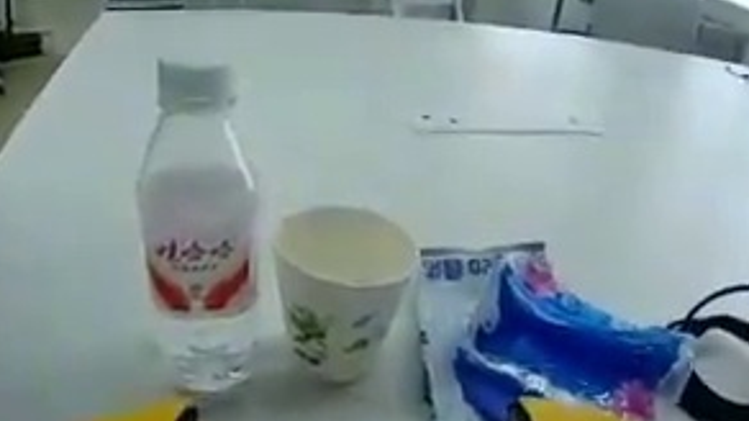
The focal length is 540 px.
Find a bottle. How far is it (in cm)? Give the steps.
Location: (198, 201)
Opposite edges: (142, 228), (255, 228)
Size in pixels = 255 − 142 = 113 px
Real size ≈ 4.9 cm
Depth = focal length × real size / size in pixels = 540 × 4.9 / 113 = 23.4 cm
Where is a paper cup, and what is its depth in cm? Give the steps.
Location: (347, 260)
Opposite edges: (299, 356), (363, 210)
Size in pixels = √((363 − 299)² + (356 − 210)²) = 159 px
Real size ≈ 8.7 cm
Depth = focal length × real size / size in pixels = 540 × 8.7 / 159 = 29.5 cm
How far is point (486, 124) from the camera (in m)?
0.663
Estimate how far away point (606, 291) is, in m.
0.385
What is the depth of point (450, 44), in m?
1.017
